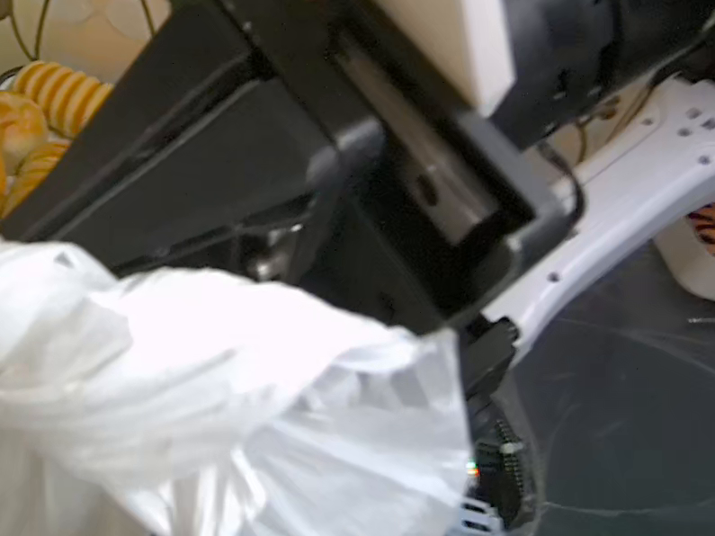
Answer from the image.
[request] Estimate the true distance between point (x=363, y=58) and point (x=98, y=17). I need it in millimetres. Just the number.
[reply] 536
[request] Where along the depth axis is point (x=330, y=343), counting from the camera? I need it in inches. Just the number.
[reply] 3
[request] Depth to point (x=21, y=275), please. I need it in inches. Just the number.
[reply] 3
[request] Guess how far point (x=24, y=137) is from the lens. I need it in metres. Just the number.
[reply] 0.47
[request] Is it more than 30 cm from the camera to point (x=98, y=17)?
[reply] yes
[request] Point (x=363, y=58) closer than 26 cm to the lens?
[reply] yes
